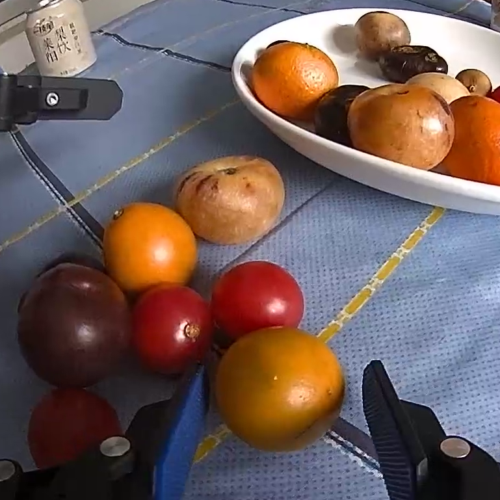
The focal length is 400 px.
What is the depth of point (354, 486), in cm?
11.1
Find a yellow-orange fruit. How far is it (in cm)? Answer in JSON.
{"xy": [279, 389], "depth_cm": 10.1}
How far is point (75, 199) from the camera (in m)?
0.206
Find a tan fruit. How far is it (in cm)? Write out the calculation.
Position in the image: (230, 197)
Edges: (173, 200), (285, 200)
Span in pixels = 285 − 173 = 112 px
True span ≈ 4.6 cm
Depth = focal length × true span / span in pixels = 400 × 4.6 / 112 = 16.4 cm
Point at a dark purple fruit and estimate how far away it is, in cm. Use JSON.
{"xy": [74, 324], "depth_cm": 10.3}
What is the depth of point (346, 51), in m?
0.281
